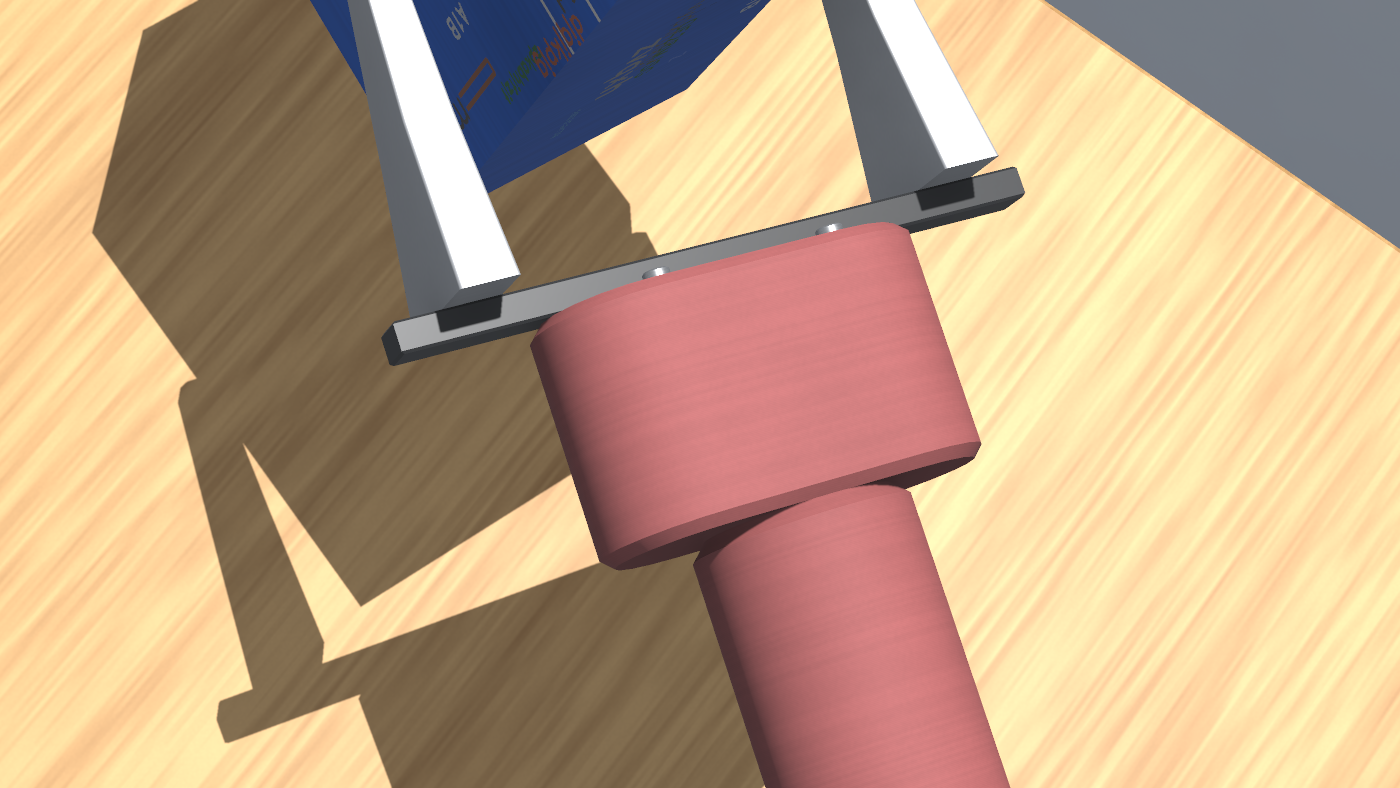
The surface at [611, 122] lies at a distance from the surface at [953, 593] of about 128 mm.
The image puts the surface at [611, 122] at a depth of 633 mm.
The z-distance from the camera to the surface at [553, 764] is 642 mm.
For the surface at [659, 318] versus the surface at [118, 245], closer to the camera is the surface at [659, 318].
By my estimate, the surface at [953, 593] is 664 mm from the camera.
